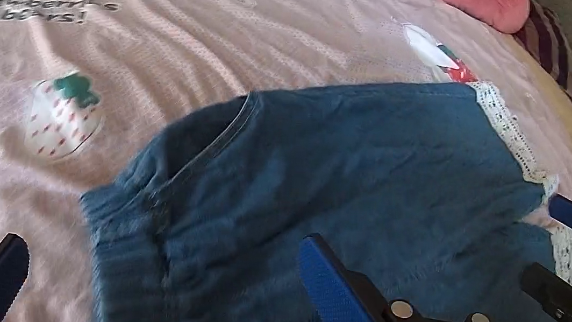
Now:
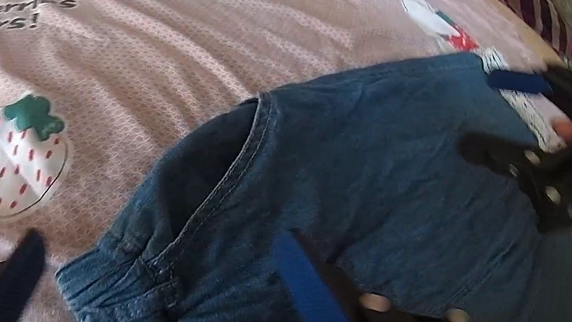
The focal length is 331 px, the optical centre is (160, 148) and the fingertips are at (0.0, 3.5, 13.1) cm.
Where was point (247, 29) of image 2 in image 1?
[256, 44]
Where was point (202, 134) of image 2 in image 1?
[200, 115]
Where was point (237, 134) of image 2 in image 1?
[227, 118]
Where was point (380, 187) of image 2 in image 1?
[345, 177]
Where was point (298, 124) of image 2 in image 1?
[278, 117]
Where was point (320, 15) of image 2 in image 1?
[324, 39]
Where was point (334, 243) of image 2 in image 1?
[293, 209]
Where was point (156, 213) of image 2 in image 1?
[158, 160]
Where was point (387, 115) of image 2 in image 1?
[365, 124]
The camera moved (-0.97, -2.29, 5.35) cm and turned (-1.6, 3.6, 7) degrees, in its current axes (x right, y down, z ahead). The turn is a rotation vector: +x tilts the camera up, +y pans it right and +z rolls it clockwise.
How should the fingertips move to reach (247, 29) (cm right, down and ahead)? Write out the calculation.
Same point in image 1: (256, 44)
Lens distortion: small
Corrected for the turn = (256, 44) rotated by (1.6, -3.6, -7) degrees = (221, 26)
Shift in x = 221 - 247 = -26 px
Pixels from centre = 221 - 160 = 61 px
Depth = (focal length * move right - pixels from centre * move ahead) / shift = (331 * (-0.97) - 61 * 5.35) / (-26) = (-321.07 - 326.35) / (-26) = -647.42 / (-26) = 24.9 cm
Right of the camera: about 7.1 cm
Down from the camera: about -9.5 cm
From the fingertips = (right, down, depth) - fingertips = (7.1, -9.5, 24.9) - (0.0, 3.5, 13.1) = (7.1, -13.0, 11.8) cm
If I closed now, would that point be between the fingertips? no
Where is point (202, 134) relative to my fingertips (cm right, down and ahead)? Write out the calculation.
Same point in image 1: (200, 115)
Lens distortion: small
Corrected for the turn = (200, 115) rotated by (1.6, -3.6, -7) degrees = (174, 102)
Shift in y = 102 - 134 = -32 px
Pixels from centre = 102 - 148 = -46 px
Depth = (focal length * move down - pixels from centre * move ahead) / shift = (331 * (-2.29) - (-46) * 5.35) / (-32) = (-757.99 - (-246.1)) / (-32) = -511.89 / (-32) = 16.0 cm
Right of the camera = (x - centre x) * depth / focal length = (202 - 160) * 16.0 / 331 = 2.0 cm
Down from the camera = (y - centre y) * depth / focal length = (134 - 148) * 16.0 / 331 = -0.7 cm
From the fingertips = (right, down, depth) - fingertips = (2.0, -0.7, 16.0) - (0.0, 3.5, 13.1) = (2.0, -4.2, 2.9) cm
If I closed now, would that point be between the fingertips? no
